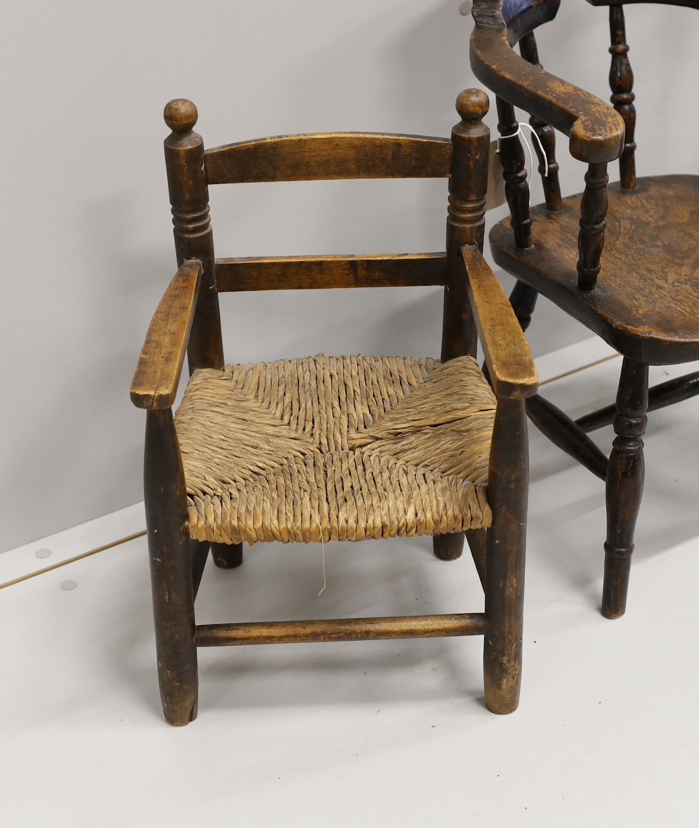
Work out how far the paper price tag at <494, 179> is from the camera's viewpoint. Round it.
5 ft
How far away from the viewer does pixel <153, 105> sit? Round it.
4 ft
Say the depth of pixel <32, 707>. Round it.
4 ft
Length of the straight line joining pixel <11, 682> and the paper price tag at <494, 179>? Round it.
2 ft
